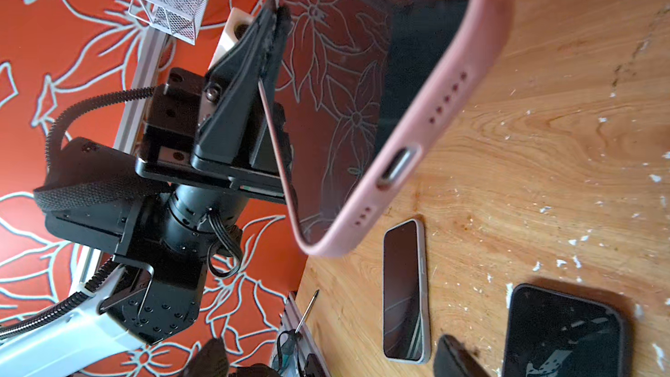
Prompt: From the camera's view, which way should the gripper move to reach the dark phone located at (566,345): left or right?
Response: Right.

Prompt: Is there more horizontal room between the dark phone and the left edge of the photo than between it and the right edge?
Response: Yes.

